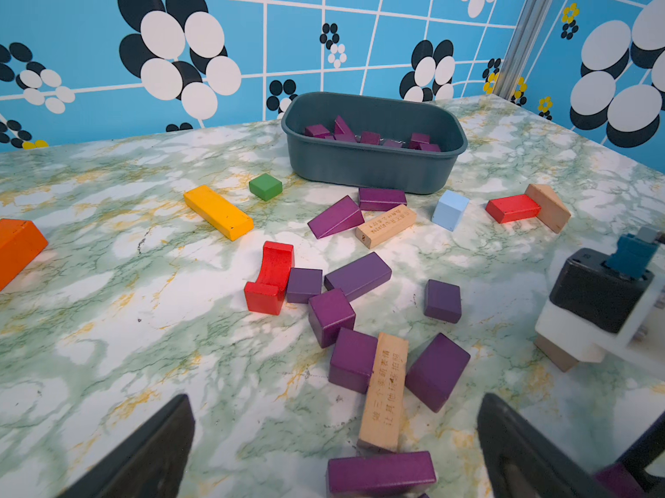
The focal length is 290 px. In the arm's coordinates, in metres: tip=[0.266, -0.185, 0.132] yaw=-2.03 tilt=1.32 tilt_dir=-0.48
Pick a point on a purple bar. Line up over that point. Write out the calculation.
Purple bar: pixel (395, 473)
Going straight down, the gripper lands at: (316, 496)
Offset right in the picture ≈ 0.043 m
Offset up in the picture ≈ 0.004 m
Picture right, in the arm's axes = (cos(yaw), sin(yaw)) = (cos(-2.03), sin(-2.03)) = (-0.443, -0.896)
Picture up, in the arm's axes = (-sin(yaw), cos(yaw)) = (0.896, -0.443)
Move = offset right × picture right + offset up × picture up = 0.043 × (-0.443, -0.896) + 0.004 × (0.896, -0.443) = (-0.015, -0.040) m
Goal = tip + move = (0.266, -0.185) + (-0.015, -0.040) = (0.251, -0.225) m
Distance to move = √((-0.015)² + (-0.040)²) = 0.043 m
Lined up before the move (within 0.02 m)? 0.043 ≥ 0.02, so no
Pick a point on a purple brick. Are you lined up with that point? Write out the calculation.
Purple brick: pixel (432, 376)
Going straight down, the gripper lands at: (316, 496)
Offset right in the picture ≈ 0.081 m
Offset up in the picture ≈ 0.060 m
Picture right, in the arm's axes = (cos(yaw), sin(yaw)) = (cos(-2.03), sin(-2.03)) = (-0.443, -0.896)
Picture up, in the arm's axes = (-sin(yaw), cos(yaw)) = (0.896, -0.443)
Move = offset right × picture right + offset up × picture up = 0.081 × (-0.443, -0.896) + 0.060 × (0.896, -0.443) = (0.018, -0.099) m
Goal = tip + move = (0.266, -0.185) + (0.018, -0.099) = (0.284, -0.284) m
Distance to move = √(0.018² + (-0.099)²) = 0.101 m
Lined up (within 0.02 m)? 0.101 ≥ 0.02, so no
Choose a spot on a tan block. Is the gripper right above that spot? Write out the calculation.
Tan block: pixel (383, 401)
Going straight down, the gripper lands at: (316, 496)
Offset right in the picture ≈ 0.044 m
Offset up in the picture ≈ 0.045 m
Picture right, in the arm's axes = (cos(yaw), sin(yaw)) = (cos(-2.03), sin(-2.03)) = (-0.443, -0.896)
Picture up, in the arm's axes = (-sin(yaw), cos(yaw)) = (0.896, -0.443)
Move = offset right × picture right + offset up × picture up = 0.044 × (-0.443, -0.896) + 0.045 × (0.896, -0.443) = (0.021, -0.059) m
Goal = tip + move = (0.266, -0.185) + (0.021, -0.059) = (0.287, -0.244) m
Distance to move = √(0.021² + (-0.059)²) = 0.063 m
Lined up (within 0.02 m)? 0.063 ≥ 0.02, so no
